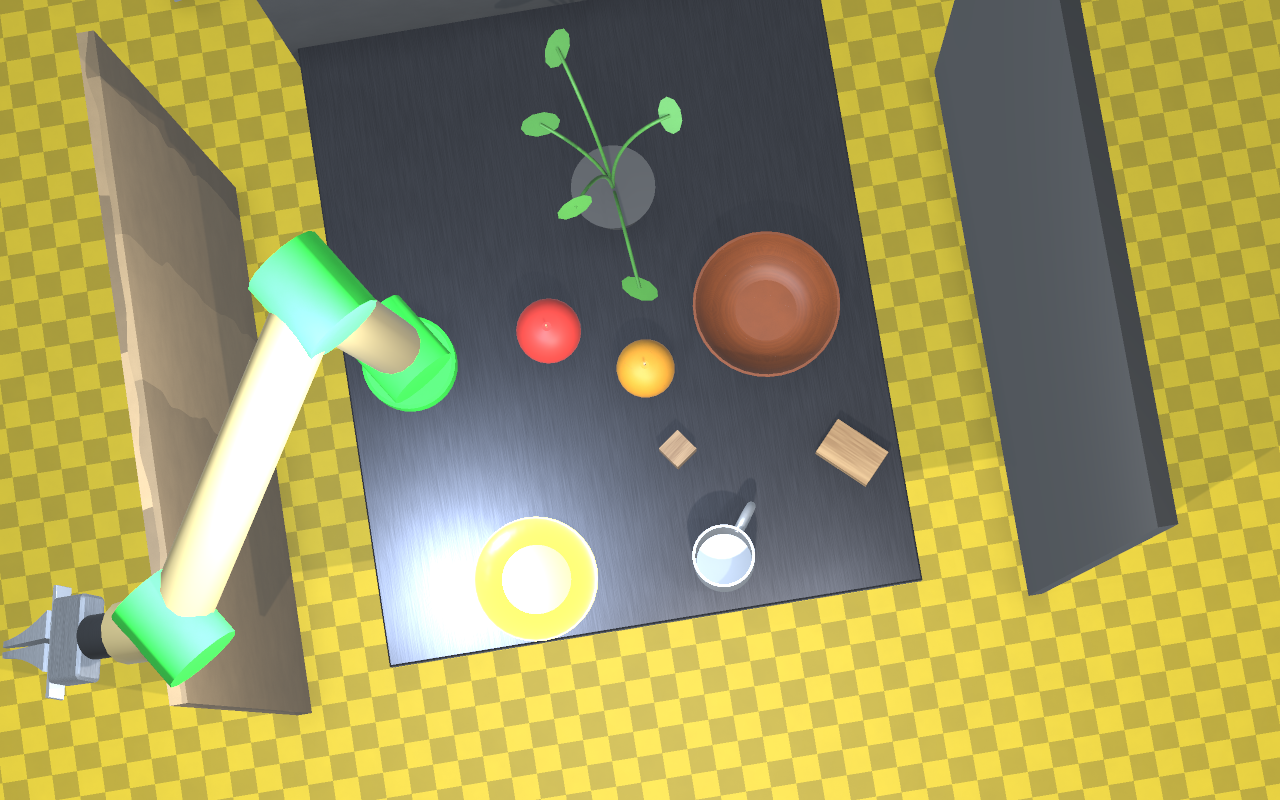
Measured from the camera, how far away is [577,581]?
316.5 centimetres

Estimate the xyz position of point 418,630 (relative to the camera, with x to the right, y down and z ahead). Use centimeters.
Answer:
(-25.3, 26.3, 317.3)

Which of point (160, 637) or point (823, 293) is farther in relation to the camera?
point (823, 293)

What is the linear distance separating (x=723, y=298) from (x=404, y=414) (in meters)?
0.392

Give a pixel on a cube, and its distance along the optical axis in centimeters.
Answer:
(677, 449), 315.7 centimeters

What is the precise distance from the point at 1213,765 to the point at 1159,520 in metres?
1.269

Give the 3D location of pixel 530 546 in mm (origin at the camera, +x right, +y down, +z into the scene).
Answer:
(-125, 168, 3176)

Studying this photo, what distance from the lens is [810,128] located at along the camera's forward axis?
3.229m

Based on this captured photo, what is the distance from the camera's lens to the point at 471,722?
3898 millimetres

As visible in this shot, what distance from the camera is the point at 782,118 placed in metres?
3.231

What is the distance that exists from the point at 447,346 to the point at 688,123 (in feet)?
1.262

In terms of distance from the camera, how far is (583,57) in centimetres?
324.9

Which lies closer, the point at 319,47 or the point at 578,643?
the point at 319,47

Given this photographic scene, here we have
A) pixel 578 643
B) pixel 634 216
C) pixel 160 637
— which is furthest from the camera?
pixel 578 643

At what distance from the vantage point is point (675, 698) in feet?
12.770

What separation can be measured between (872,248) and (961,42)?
43.9 centimetres

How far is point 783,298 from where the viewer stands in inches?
126.02

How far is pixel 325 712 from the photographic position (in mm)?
3908

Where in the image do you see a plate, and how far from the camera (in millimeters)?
(535,578), 3171 millimeters
